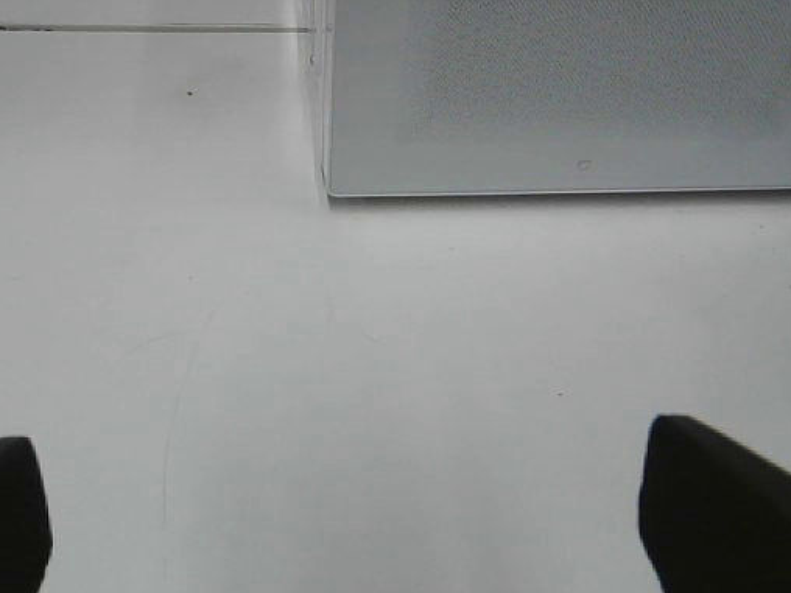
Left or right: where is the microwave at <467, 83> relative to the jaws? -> Right
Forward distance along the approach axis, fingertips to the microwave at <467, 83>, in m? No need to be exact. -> 0.40 m
